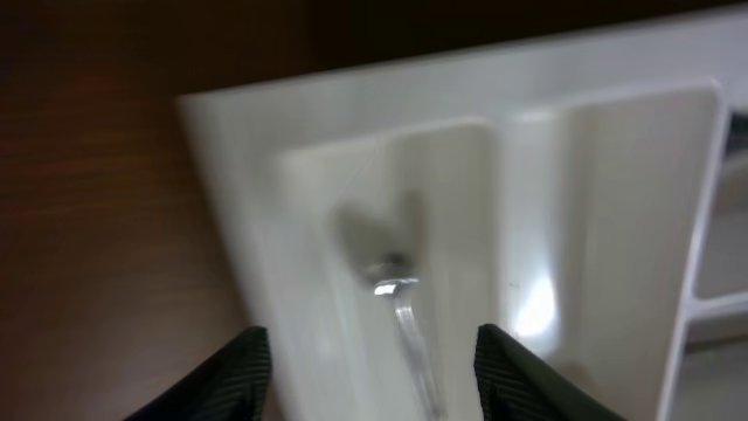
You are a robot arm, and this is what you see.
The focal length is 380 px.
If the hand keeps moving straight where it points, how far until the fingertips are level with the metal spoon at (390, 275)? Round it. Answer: roughly 9 centimetres
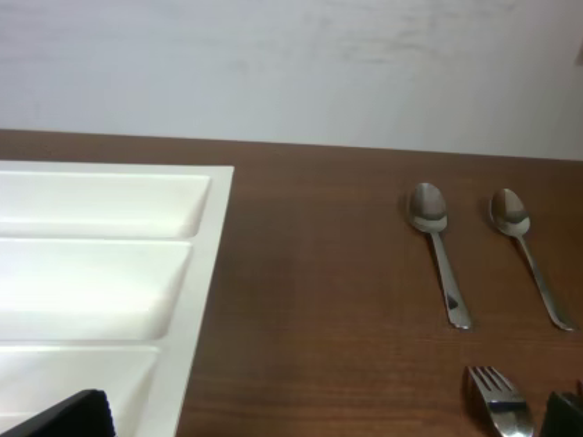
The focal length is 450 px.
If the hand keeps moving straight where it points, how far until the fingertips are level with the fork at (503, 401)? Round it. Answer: roughly 14 centimetres
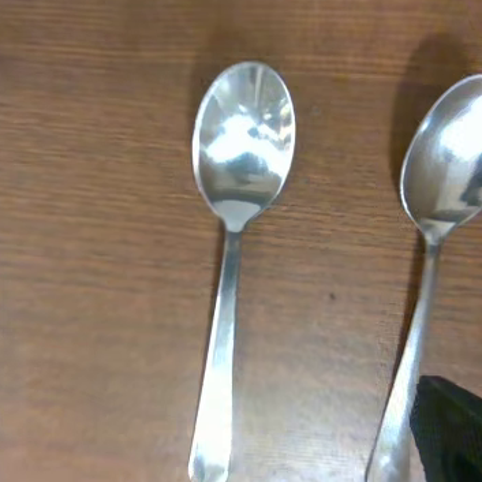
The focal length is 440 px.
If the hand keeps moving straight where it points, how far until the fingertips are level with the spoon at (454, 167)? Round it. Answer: roughly 10 centimetres
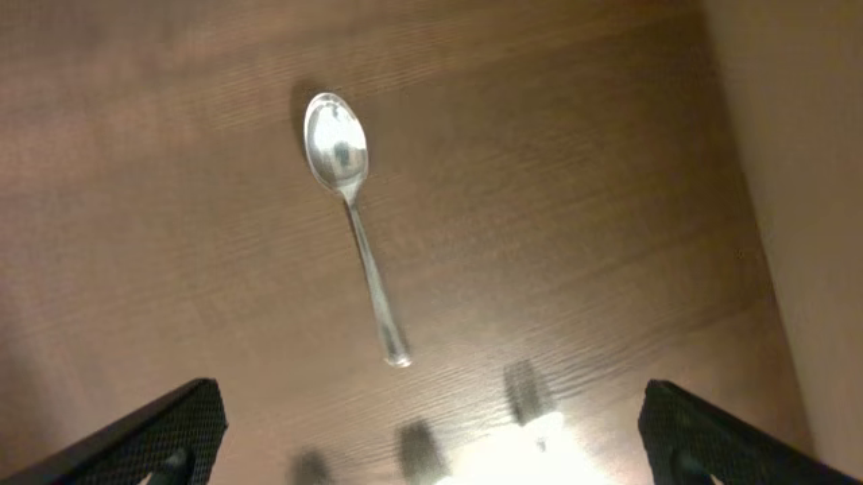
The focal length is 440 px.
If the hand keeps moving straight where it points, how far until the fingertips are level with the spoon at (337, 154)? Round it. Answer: roughly 22 centimetres
